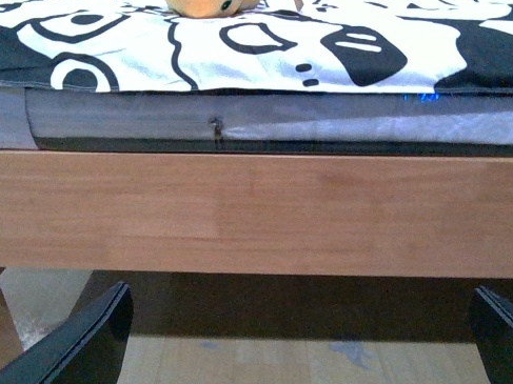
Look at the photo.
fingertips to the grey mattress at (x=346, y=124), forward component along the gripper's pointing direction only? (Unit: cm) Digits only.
31.9
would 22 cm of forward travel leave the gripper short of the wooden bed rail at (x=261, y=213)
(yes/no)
yes
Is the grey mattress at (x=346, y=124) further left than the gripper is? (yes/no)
no
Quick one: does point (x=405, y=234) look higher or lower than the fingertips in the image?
higher
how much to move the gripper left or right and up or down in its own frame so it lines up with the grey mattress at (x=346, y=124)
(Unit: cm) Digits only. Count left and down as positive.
(-7.4, +6.0)
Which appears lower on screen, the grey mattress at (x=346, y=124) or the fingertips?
the fingertips
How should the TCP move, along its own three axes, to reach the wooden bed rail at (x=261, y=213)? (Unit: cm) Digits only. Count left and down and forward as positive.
(+0.7, +15.8, +31.8)
